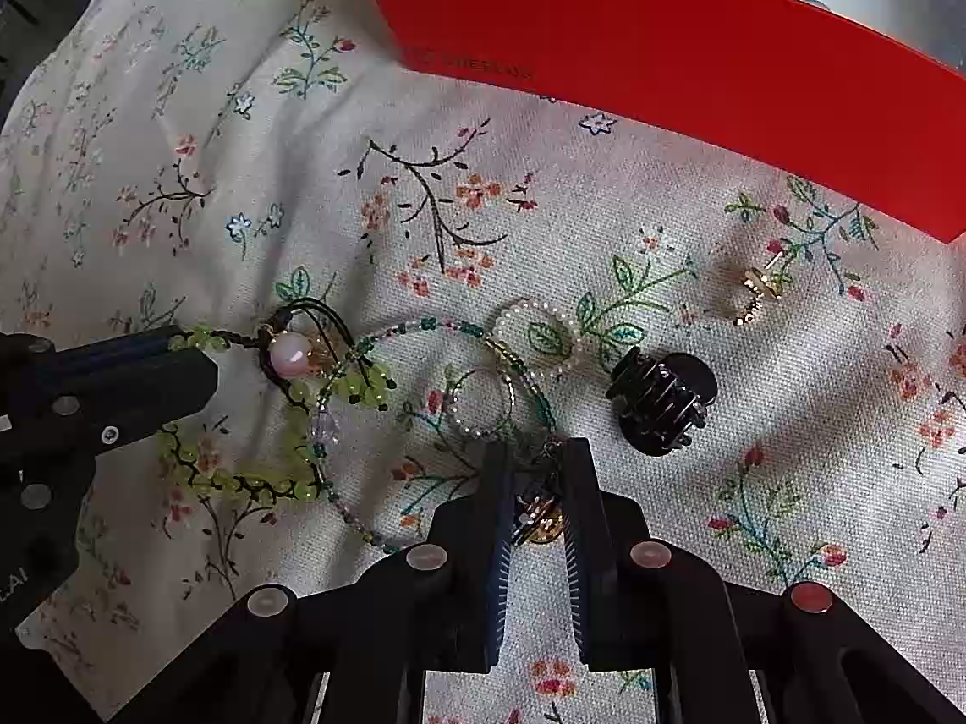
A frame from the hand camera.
Q1. How wide should I open the fingers to get around the small dark trinket?
A1. Around 0.023 metres across.

Q2. What's the distance to the small dark trinket from the camera position?
A2. The camera is 0.110 metres from the small dark trinket.

Q3. what is distance of the red box to the camera
A3. Close to 0.091 metres.

